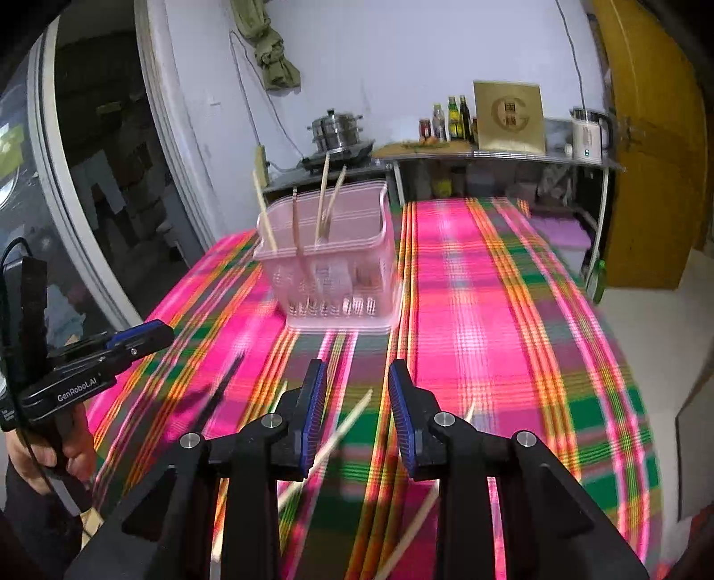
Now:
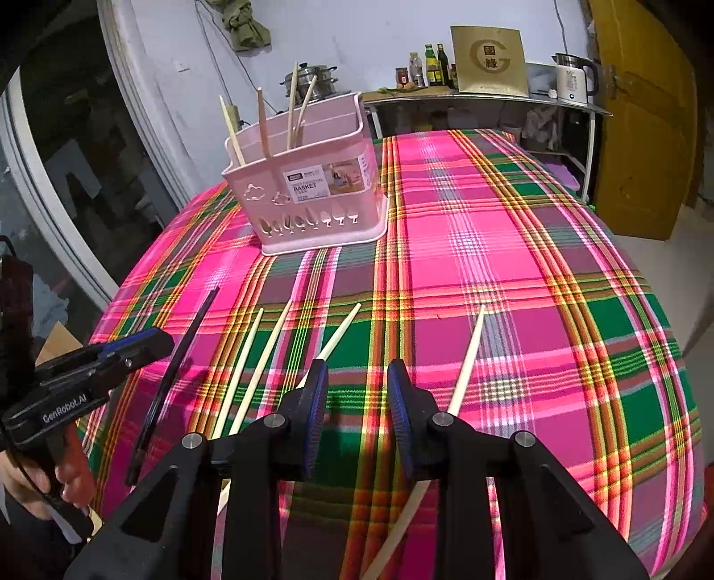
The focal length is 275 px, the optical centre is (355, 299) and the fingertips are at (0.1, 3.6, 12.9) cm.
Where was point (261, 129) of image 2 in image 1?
[293, 219]
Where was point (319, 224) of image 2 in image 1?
[340, 309]
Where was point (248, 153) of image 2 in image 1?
[279, 236]
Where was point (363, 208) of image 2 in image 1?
[380, 300]
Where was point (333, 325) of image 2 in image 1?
[347, 408]
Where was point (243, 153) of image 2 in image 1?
[274, 236]
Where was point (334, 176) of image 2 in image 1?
[356, 273]
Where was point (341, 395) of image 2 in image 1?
[348, 468]
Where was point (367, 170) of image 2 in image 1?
[386, 268]
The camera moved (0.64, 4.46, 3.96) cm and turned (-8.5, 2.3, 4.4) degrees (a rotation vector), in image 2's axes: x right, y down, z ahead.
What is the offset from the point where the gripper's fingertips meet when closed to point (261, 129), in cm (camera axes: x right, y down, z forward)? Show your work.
Match in image 1: (293, 219)
Lens distortion: too large to triangulate
Estimated depth ~ 18.5 cm
Right of the camera ~ -7.7 cm
Down from the camera ~ -14.0 cm
From the fingertips = (right, down, depth) - fingertips = (-7.7, -14.0, 18.5) - (0.1, 3.6, 12.9) = (-7.8, -17.6, 5.6) cm
Is that point where the fingertips would close? no
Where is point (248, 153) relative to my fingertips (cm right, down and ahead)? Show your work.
Match in image 1: (279, 236)
Lens distortion: too large to triangulate
Estimated depth ~ 25.2 cm
Right of the camera ~ -11.6 cm
Down from the camera ~ -15.9 cm
From the fingertips = (right, down, depth) - fingertips = (-11.6, -15.9, 25.2) - (0.1, 3.6, 12.9) = (-11.7, -19.5, 12.3) cm
Is that point where the fingertips would close? no
